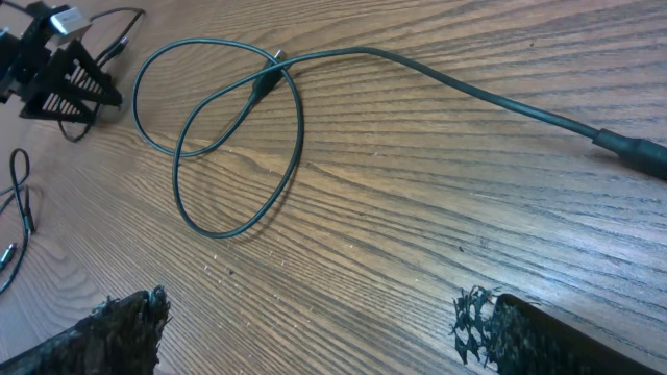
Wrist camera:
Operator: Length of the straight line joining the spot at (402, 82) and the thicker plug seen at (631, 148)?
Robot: 11.9 cm
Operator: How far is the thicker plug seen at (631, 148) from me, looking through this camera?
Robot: 12.7 cm
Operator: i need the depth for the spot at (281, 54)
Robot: 28.5 cm
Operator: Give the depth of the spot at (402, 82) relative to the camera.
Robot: 21.0 cm
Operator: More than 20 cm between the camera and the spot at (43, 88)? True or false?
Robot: true
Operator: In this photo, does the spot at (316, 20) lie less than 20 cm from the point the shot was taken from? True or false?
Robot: false
